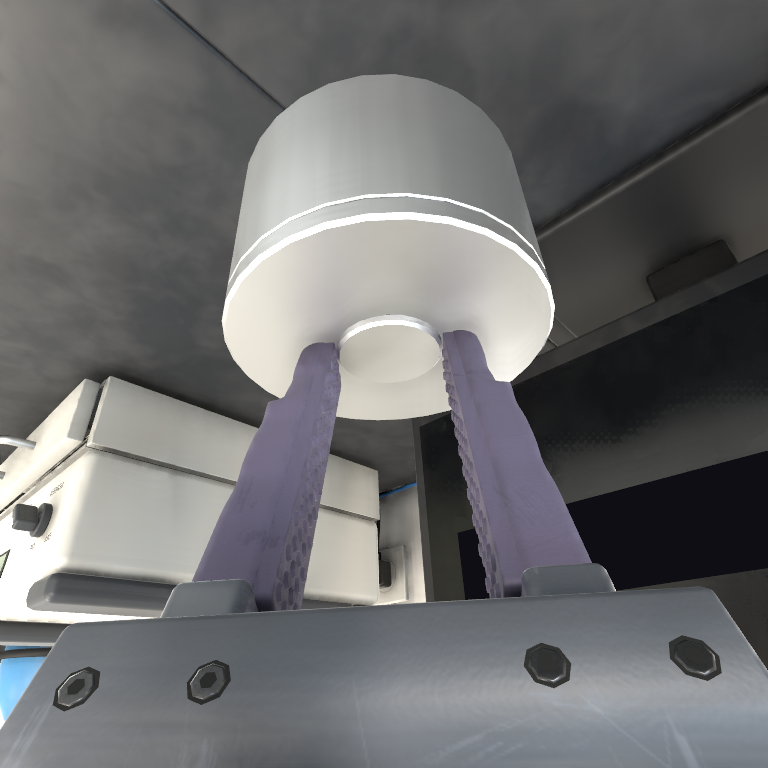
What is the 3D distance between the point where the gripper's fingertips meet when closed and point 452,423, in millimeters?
293

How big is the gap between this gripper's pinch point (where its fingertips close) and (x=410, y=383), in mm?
25

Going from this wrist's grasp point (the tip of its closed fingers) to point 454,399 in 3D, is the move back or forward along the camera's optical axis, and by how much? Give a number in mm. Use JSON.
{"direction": "back", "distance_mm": 32}

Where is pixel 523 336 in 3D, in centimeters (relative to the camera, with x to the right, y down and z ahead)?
(4.7, -1.6, 16.8)

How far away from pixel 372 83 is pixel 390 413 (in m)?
0.120

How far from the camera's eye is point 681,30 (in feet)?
0.879

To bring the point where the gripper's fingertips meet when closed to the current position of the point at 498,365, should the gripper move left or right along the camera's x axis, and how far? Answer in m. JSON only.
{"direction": "right", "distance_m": 0.040}

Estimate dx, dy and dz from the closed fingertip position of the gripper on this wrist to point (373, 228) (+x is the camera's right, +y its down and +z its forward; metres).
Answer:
(-0.005, -0.031, -0.042)

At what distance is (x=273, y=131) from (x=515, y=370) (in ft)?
0.389

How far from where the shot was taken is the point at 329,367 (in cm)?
15.0

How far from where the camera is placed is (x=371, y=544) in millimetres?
693

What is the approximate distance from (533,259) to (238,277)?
83mm

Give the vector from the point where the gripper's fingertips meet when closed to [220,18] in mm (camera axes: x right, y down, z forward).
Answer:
(-86, -179, 86)

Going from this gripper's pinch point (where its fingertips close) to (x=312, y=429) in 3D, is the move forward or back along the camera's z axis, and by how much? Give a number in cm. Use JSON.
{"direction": "back", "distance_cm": 4.9}

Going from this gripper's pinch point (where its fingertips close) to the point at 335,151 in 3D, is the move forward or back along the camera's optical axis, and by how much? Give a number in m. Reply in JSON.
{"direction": "back", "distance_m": 0.028}

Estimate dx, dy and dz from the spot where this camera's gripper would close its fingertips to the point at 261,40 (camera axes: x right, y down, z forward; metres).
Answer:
(-0.067, -0.174, 0.096)

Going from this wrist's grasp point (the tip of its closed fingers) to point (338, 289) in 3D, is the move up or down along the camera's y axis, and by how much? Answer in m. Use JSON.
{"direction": "up", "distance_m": 0.019}

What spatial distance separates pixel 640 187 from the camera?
0.338m

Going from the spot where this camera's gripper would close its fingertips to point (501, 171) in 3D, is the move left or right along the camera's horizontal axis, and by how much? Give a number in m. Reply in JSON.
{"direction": "right", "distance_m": 0.034}

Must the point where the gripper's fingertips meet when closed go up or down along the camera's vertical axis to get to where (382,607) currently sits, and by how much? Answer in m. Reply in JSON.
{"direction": "down", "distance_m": 0.036}
